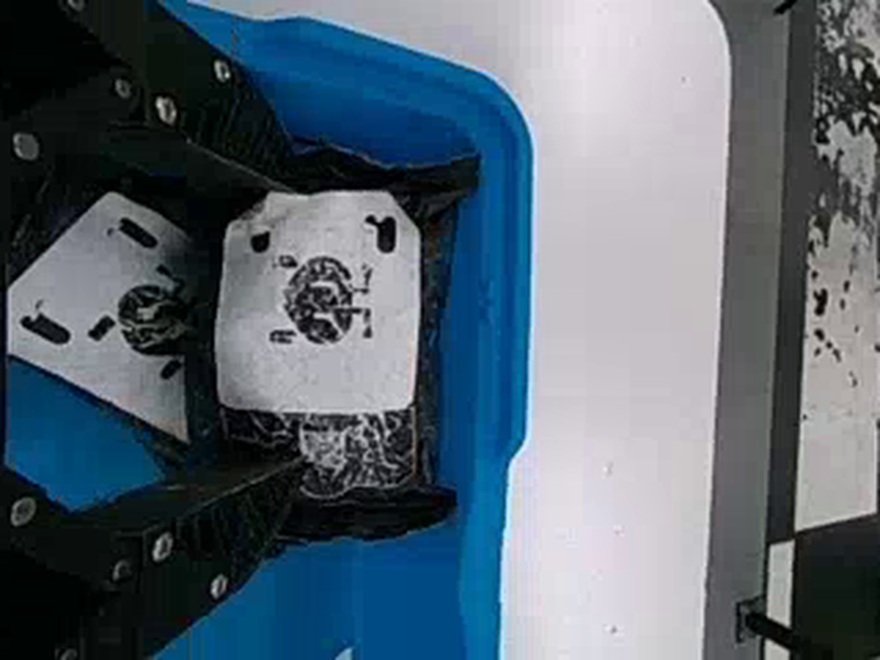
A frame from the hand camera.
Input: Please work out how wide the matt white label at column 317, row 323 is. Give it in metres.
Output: 0.055 metres.
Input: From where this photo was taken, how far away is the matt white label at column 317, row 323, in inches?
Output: 6.6 inches.
